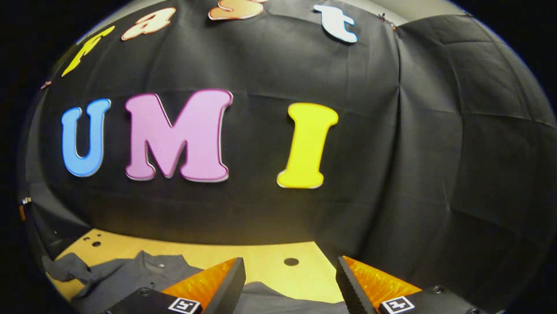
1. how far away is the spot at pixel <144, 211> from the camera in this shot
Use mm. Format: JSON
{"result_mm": 518}
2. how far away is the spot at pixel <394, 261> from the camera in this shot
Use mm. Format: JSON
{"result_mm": 504}
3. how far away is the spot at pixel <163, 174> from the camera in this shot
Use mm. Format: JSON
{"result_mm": 498}
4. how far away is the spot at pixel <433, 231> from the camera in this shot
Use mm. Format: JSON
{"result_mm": 428}
